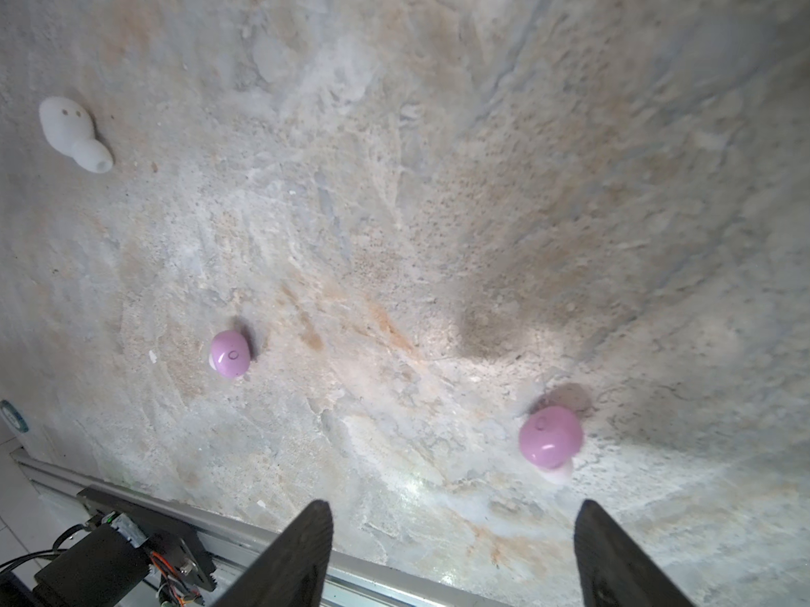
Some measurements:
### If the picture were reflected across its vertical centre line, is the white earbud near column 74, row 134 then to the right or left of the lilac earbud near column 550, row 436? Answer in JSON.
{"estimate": "right"}

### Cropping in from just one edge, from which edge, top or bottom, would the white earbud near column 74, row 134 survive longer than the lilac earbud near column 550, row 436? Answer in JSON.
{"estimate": "bottom"}

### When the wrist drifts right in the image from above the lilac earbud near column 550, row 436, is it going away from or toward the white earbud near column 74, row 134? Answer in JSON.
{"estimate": "away from"}

